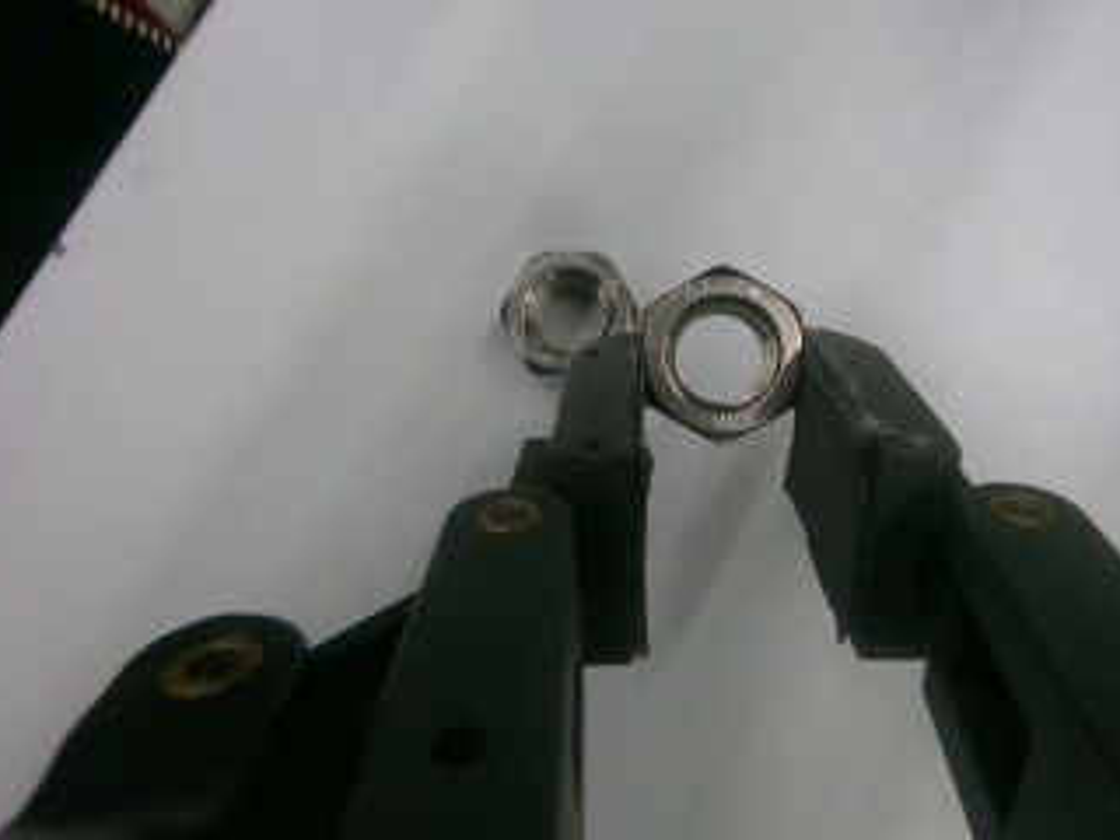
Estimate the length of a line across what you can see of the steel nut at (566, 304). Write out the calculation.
Actual size: about 1.9 cm
Edge pixels: (513, 339), (613, 274)
Size in the image = sqrt((613 - 513)^2 + (339 - 274)^2) = 119 px
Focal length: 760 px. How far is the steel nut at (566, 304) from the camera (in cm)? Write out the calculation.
Depth = focal length * actual size / size in the image = 760 * 1.9 / 119 = 12.1 cm
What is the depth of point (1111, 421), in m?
0.135
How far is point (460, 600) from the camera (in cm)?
6.2
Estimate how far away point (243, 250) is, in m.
0.136
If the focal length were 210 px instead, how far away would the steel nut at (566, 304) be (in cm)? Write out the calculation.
Depth = focal length * actual size / size in the image = 210 * 1.9 / 119 = 3.4 cm
